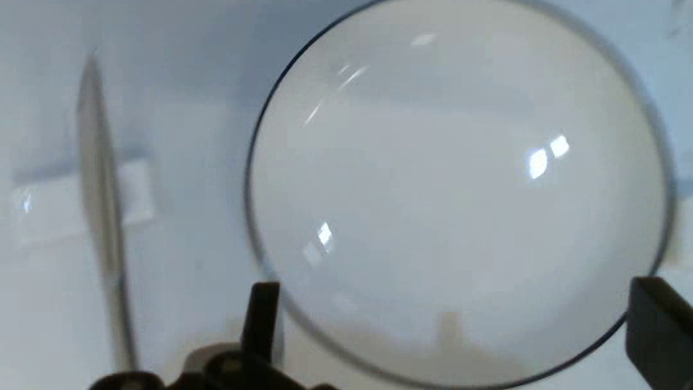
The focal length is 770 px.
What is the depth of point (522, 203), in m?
0.362
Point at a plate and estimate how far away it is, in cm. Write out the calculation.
Position in the image: (462, 187)
Edges: (345, 355), (570, 18)
Size in pixels = sqrt((570 - 345)**2 + (355 - 18)**2) = 405 px
Physical size ~ 19.0 cm
Depth = focal length * physical size / size in pixels = 770 * 19.0 / 405 = 36.1 cm
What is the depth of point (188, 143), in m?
0.389
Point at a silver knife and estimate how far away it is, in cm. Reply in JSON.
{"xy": [102, 193], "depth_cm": 39.1}
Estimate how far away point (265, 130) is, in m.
0.350
